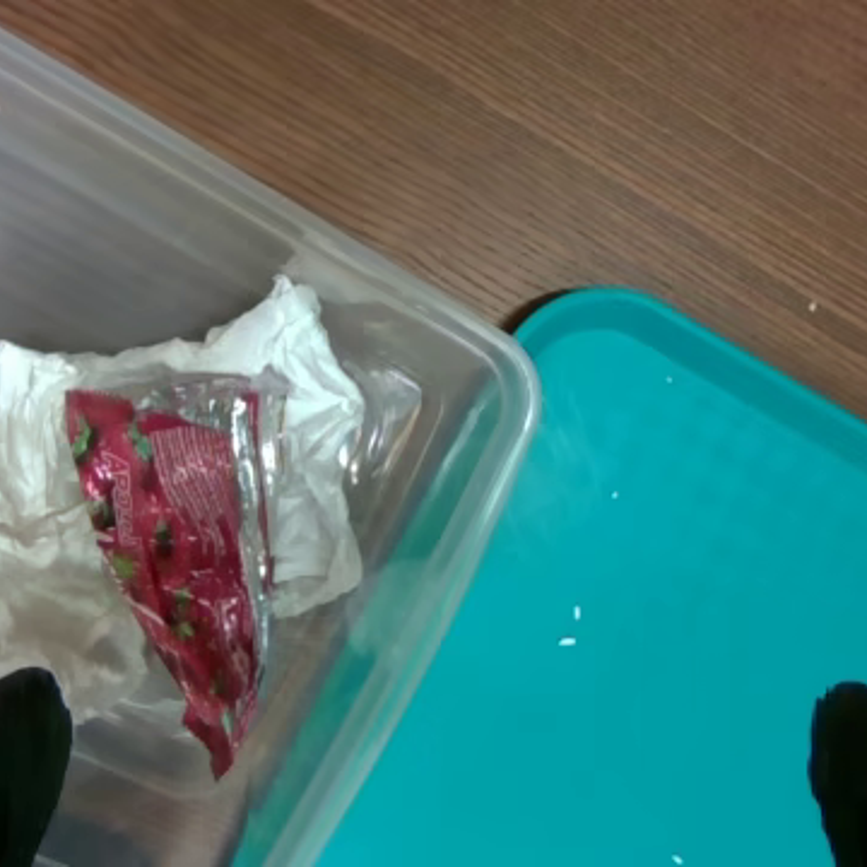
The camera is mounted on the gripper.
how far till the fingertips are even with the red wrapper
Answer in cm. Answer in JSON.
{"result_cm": 13.9}

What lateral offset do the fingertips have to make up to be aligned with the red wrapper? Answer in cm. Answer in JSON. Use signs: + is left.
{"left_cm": 8.3}

